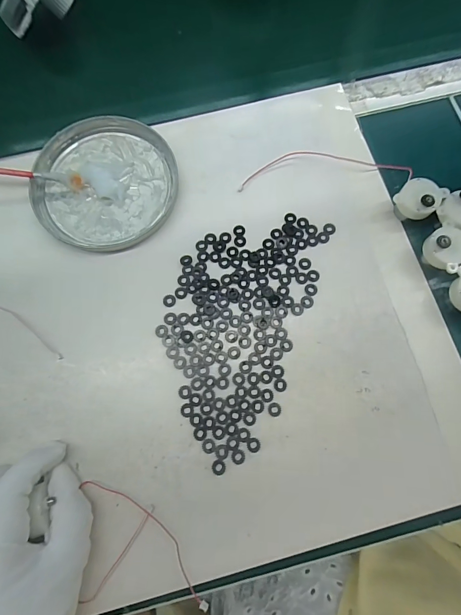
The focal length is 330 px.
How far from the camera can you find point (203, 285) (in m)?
0.281

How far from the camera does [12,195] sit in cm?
29.8

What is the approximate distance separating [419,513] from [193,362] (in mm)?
196

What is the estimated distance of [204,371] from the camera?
0.265 metres

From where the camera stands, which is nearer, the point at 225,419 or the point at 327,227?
the point at 225,419

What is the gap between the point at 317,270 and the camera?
0.927 ft

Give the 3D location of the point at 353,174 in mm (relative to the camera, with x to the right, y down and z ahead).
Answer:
(111, -120, 295)

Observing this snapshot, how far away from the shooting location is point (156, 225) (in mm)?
295

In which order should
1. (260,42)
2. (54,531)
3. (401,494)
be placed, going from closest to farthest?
(54,531), (401,494), (260,42)

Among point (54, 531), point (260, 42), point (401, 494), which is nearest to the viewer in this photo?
point (54, 531)

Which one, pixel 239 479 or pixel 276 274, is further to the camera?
pixel 276 274

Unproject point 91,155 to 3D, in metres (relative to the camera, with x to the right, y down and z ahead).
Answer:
(-0.134, -0.146, 0.315)

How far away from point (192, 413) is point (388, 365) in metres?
0.161

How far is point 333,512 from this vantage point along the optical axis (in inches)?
9.12

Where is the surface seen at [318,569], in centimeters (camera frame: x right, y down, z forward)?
(6.7, 19.8, 24.8)

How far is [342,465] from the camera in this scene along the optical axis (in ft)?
0.795

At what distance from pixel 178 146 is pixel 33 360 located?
0.226m

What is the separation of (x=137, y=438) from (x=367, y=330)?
20.4 centimetres

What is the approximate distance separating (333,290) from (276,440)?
13.0 cm

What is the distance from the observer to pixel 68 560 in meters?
0.211

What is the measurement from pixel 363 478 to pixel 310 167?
0.856 feet

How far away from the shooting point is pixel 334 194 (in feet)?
0.966

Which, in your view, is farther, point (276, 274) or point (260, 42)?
point (260, 42)
